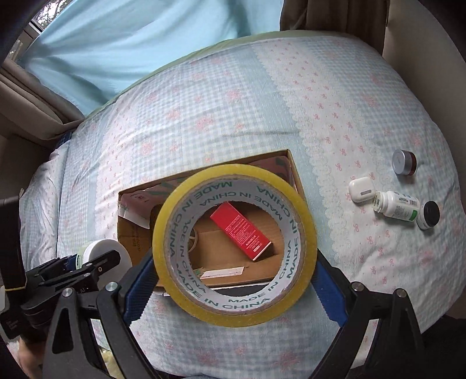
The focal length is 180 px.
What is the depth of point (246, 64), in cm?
41.5
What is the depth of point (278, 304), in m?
0.08
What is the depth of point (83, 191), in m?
0.48
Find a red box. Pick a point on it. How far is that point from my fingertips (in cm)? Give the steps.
Where the fingertips would meet: at (234, 248), depth ≈ 12.9 cm
Red box: at (238, 228), depth ≈ 28.5 cm
Forward = object depth - fingertip depth = 28.5 - 12.9 = 15.6 cm
Right of the fingertips ≈ 0.7 cm
Down from the fingertips ≈ 1.1 cm
Straight-line distance = √(forward² + right² + down²) = √(15.6² + 0.7² + 1.1²) = 15.7 cm
